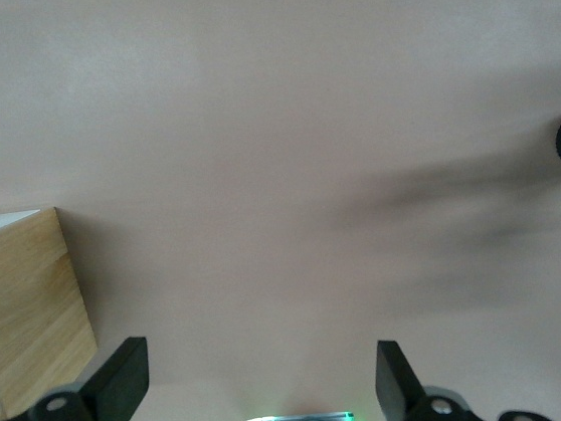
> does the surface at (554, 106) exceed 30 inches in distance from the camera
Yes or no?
no
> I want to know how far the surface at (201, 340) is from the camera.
approximately 25.9 inches
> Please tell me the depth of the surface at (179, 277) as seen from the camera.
approximately 24.7 inches
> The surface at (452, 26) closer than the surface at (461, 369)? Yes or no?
yes
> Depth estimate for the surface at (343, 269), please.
approximately 24.2 inches
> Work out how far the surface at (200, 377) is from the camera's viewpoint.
approximately 26.7 inches
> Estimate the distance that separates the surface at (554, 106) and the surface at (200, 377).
approximately 27.6 inches
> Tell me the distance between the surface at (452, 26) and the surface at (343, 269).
approximately 15.0 inches
